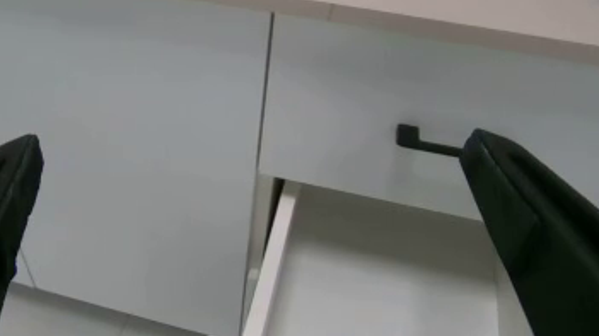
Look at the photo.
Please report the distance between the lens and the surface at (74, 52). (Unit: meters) Around 0.562 m
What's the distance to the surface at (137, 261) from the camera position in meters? Around 0.802 m
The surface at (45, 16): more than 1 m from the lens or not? No
